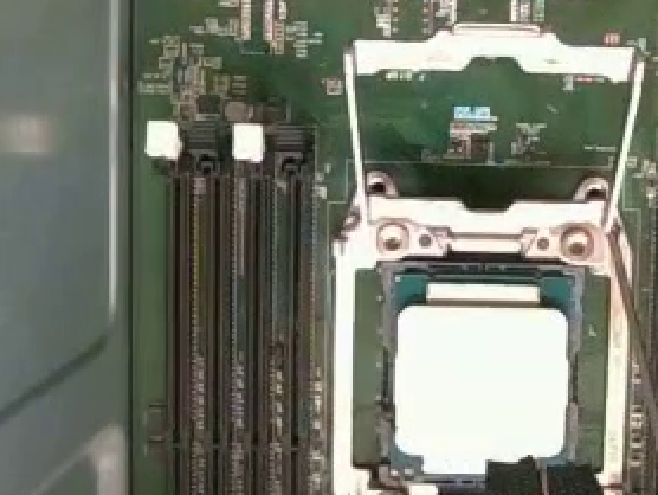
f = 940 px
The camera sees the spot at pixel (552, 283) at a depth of 24 centimeters.
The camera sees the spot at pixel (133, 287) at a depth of 26 centimeters.
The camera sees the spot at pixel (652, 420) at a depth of 24 centimeters.
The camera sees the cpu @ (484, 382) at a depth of 24 centimeters.
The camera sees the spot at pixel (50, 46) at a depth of 21 centimeters.
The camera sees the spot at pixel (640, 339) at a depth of 24 centimeters.
